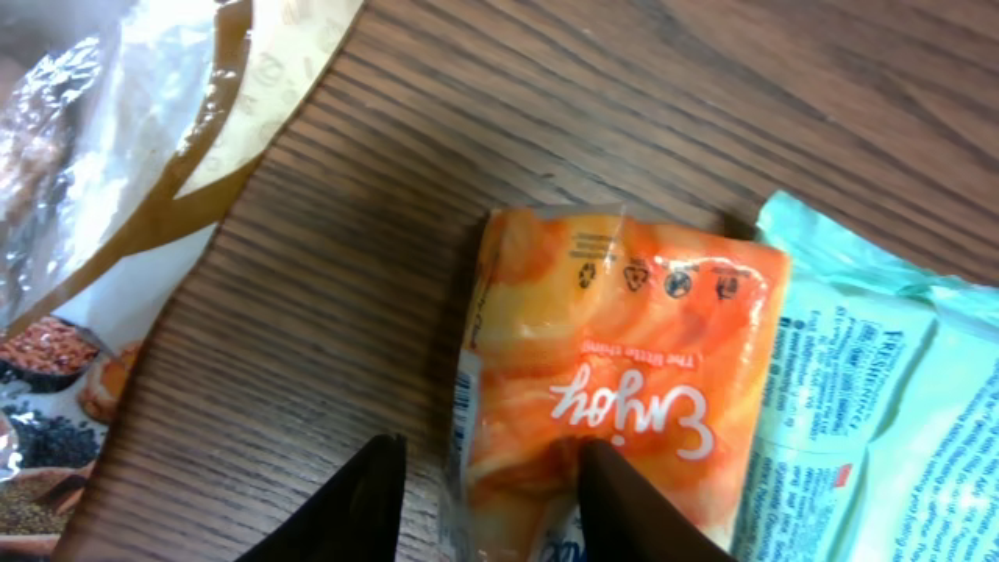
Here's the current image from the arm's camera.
The orange packet at pixel (626, 311) appears at a camera distance of 84 mm.
In the wrist view, the vertical jog that puts the tool tip in line with the orange packet at pixel (626, 311) is 31 mm up.
